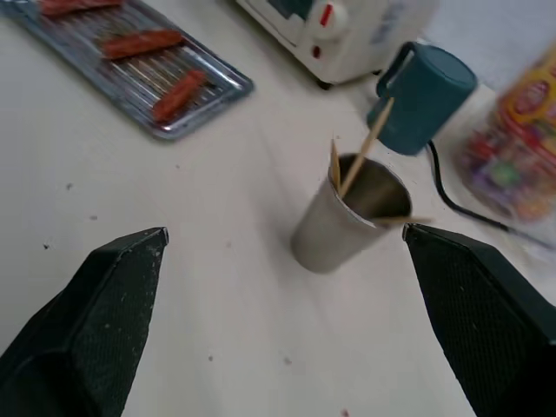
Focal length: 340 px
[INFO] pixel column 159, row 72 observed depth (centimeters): 35
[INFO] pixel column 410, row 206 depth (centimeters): 23
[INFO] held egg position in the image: not visible
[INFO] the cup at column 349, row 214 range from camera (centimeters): 21
